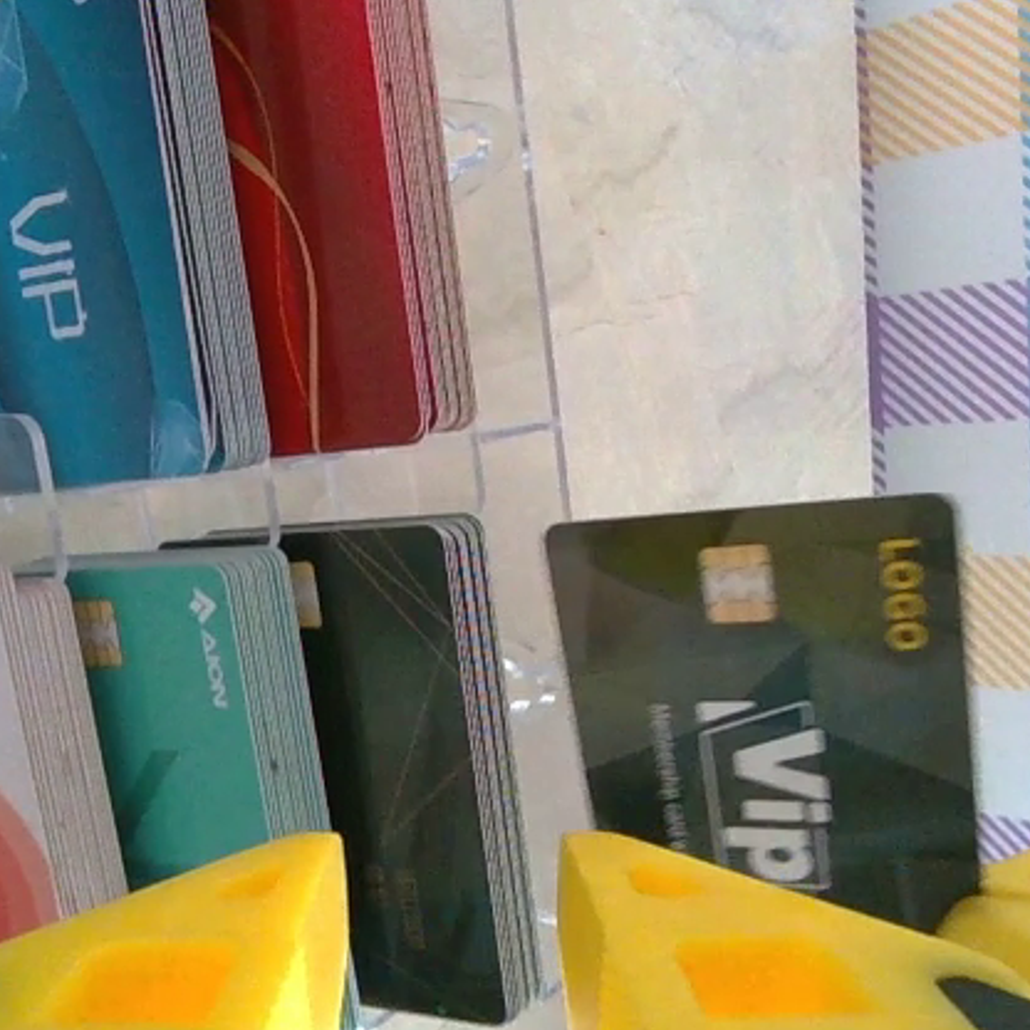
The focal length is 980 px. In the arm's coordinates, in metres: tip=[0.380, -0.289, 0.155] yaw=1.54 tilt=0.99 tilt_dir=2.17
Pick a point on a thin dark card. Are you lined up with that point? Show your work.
Thin dark card: at (763, 659)
Spot straight below the gripper: (25, 774)
Error right in the picture ≈ 0.059 m
Error up in the picture ≈ 0.017 m
Picture right, in the arm's axes = (cos(yaw), sin(yaw)) = (cos(1.54), sin(1.54)) = (0.031, 1.000)
Picture up, in the arm's axes = (-sin(yaw), cos(yaw)) = (-1.000, 0.031)
Move = error right * picture right + error up * picture up = 0.059 * (0.031, 1.000) + 0.017 * (-1.000, 0.031) = (-0.015, 0.060) m
Target = tip + move = (0.380, -0.289) + (-0.015, 0.060) = (0.365, -0.229) m
Length of the move = sqrt((-0.015)^2 + 0.060^2) = 0.062 m
Lined up (within 0.02 m)? 0.062 >= 0.02, so no
